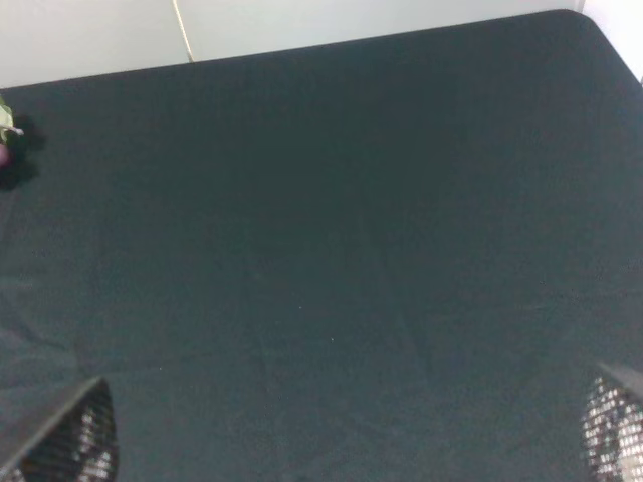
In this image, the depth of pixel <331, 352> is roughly 0.407 meters.
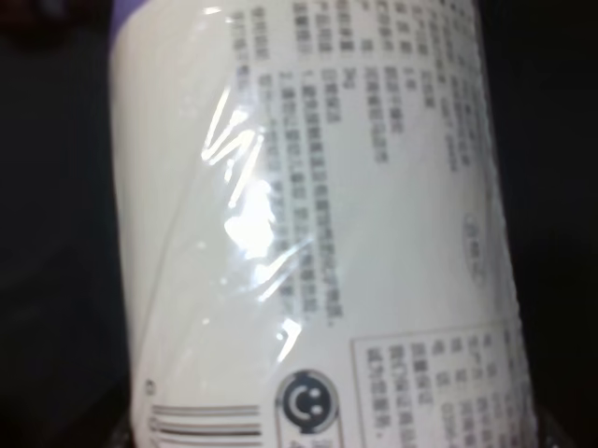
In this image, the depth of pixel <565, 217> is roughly 0.284 meters.
